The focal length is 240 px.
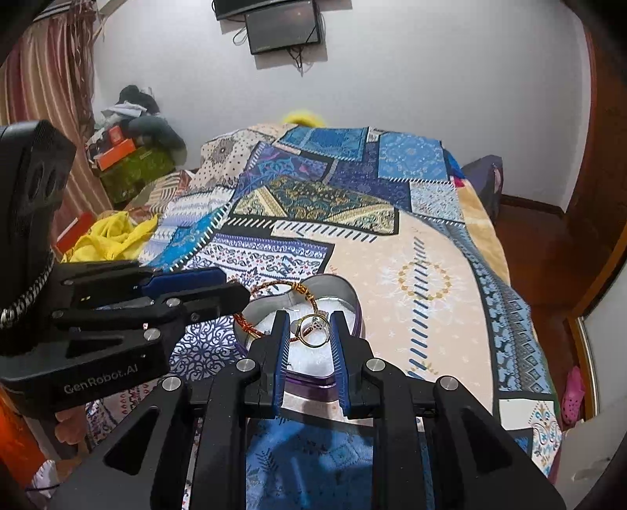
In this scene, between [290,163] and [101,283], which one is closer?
[101,283]

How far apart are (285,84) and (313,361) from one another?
1.46 meters

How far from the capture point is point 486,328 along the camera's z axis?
15.9 centimetres

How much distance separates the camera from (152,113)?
1257mm

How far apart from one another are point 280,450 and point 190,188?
0.68 metres

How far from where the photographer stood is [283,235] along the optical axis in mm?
309

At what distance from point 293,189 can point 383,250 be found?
0.590 feet

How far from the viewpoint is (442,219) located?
44.8 centimetres

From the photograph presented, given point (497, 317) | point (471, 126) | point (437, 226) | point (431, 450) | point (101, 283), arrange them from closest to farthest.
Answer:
point (431, 450), point (101, 283), point (497, 317), point (437, 226), point (471, 126)

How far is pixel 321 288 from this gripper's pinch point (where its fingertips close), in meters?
0.08

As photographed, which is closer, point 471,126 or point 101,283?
point 101,283

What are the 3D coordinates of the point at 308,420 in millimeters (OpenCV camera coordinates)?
(2, 109, 138)

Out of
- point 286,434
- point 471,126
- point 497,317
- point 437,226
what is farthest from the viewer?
point 471,126

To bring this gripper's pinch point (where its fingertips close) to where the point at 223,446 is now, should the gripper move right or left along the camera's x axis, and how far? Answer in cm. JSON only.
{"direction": "left", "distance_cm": 2.2}

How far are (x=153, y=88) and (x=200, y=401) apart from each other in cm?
203.1

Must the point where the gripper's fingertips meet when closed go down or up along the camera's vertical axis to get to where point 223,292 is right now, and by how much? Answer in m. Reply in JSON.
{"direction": "up", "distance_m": 0.019}

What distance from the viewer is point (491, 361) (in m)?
0.13

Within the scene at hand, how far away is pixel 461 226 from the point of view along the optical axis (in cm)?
42.7

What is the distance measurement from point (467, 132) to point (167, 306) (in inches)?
63.09

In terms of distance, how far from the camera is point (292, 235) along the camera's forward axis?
30.5 cm

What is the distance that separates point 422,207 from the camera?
48.6 cm

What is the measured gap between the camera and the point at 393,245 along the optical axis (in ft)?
0.87

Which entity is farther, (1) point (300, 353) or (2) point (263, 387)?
(1) point (300, 353)

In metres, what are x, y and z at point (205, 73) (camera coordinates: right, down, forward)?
(-0.635, -1.186, 1.107)

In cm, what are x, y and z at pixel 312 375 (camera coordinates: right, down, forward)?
(0.4, 7.1, 13.8)

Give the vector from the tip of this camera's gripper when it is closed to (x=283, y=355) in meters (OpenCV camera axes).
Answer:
(-0.010, 0.001, -0.039)

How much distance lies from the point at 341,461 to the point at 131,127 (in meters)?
1.84
